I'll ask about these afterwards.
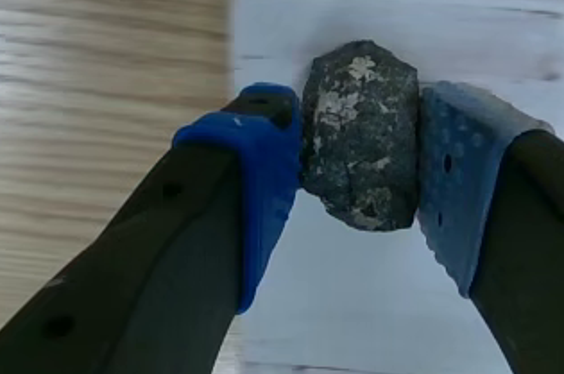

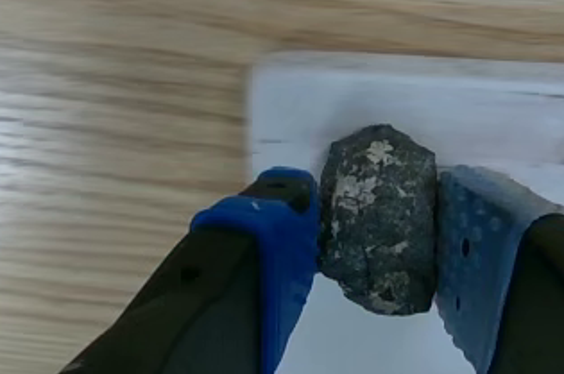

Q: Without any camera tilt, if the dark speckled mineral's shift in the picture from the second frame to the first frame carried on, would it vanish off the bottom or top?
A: top
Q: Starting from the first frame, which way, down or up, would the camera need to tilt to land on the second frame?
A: up
